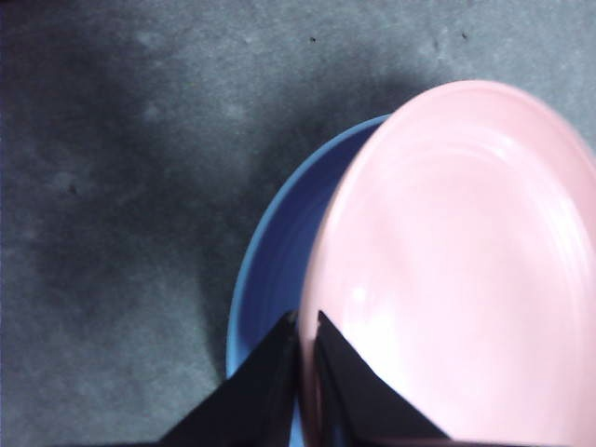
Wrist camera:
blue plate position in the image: 280,270
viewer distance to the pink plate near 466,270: 19.8 centimeters.
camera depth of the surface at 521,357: 21.4 centimeters.
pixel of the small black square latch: Not found.
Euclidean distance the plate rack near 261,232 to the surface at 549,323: Not found.
